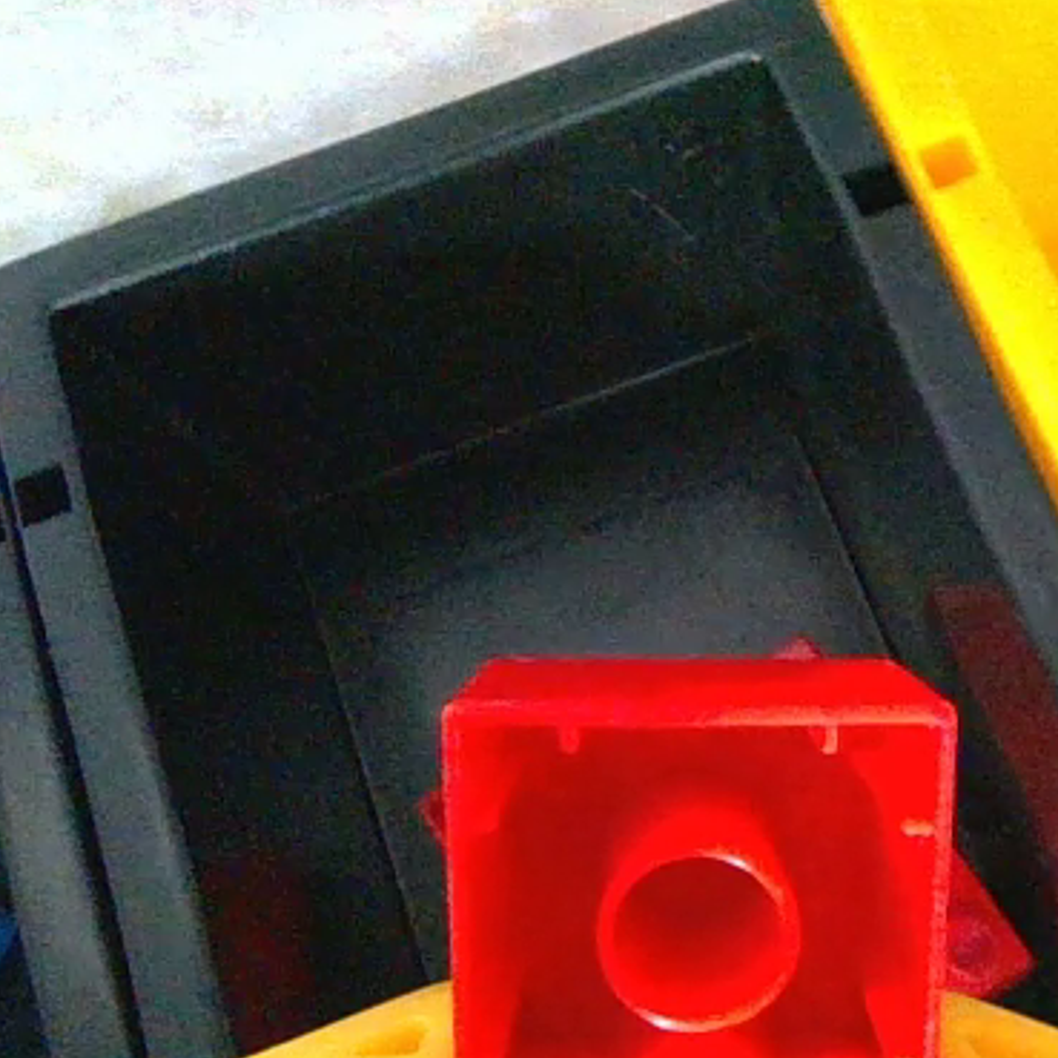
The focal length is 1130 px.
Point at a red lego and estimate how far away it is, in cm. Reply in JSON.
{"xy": [701, 844], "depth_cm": 6.7}
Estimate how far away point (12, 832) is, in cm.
13.2
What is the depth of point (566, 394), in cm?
21.6
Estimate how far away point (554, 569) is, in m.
0.213
